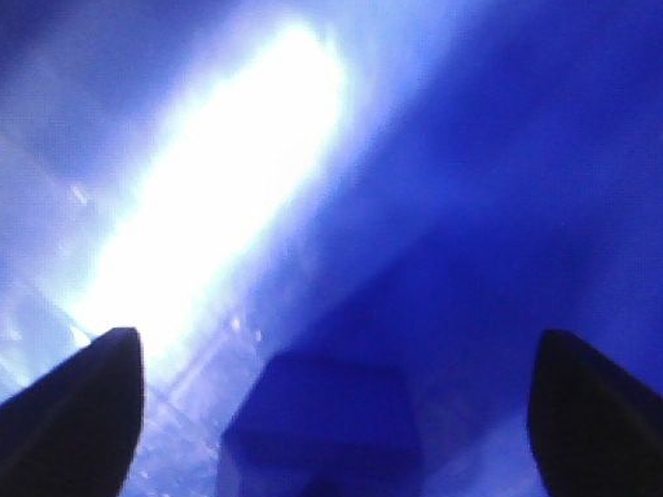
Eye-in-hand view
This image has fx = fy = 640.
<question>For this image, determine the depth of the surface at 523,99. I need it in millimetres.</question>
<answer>151</answer>
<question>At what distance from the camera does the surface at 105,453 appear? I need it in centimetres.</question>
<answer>10.2</answer>
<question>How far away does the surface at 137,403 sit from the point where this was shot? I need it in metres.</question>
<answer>0.117</answer>
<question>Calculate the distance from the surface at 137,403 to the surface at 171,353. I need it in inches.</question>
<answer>3.6</answer>
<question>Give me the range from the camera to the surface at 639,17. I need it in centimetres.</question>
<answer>14.1</answer>
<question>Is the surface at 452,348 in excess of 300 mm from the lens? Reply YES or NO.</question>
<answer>NO.</answer>
